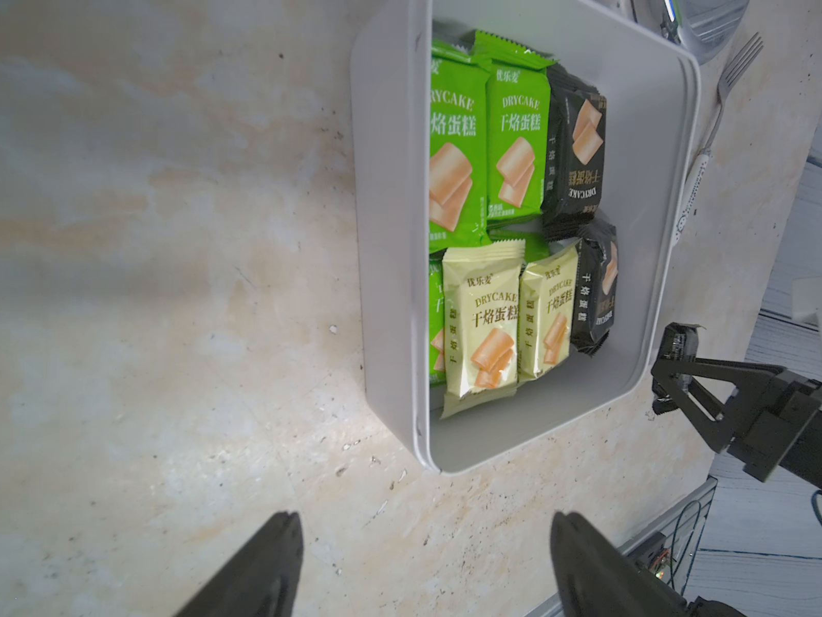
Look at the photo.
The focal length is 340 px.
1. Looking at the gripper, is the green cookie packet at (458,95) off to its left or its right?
right
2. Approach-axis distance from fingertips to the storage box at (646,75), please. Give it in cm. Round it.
16 centimetres
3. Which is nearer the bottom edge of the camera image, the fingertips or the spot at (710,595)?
the spot at (710,595)
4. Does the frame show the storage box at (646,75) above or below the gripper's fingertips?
above
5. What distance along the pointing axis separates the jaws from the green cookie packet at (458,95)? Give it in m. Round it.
0.10 metres
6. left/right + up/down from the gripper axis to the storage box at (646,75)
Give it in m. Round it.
0.13 metres to the right and 0.11 metres up
